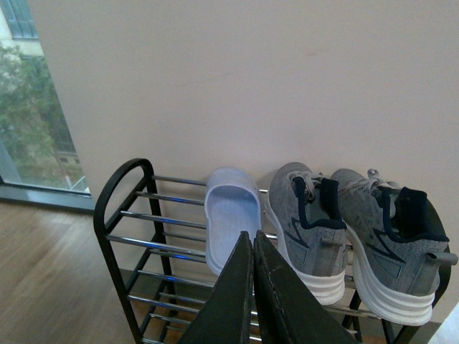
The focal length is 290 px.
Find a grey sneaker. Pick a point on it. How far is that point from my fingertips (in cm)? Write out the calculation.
Where the fingertips would meet: at (252, 239), depth ~ 10.0 cm
Grey sneaker: at (396, 266), depth ~ 30.1 cm
Forward = object depth - fingertip depth = 30.1 - 10.0 = 20.1 cm
Right of the fingertips ~ 16.9 cm
Down from the fingertips ~ 7.5 cm
Straight-line distance = sqrt(forward**2 + right**2 + down**2) = sqrt(20.1**2 + 16.9**2 + 7.5**2) = 27.3 cm
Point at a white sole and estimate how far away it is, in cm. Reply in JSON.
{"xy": [397, 307], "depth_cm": 30.9}
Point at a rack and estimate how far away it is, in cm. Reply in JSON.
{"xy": [168, 289], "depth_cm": 73.1}
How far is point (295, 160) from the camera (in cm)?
52.5
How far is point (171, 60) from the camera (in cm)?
46.6
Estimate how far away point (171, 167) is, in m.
0.588
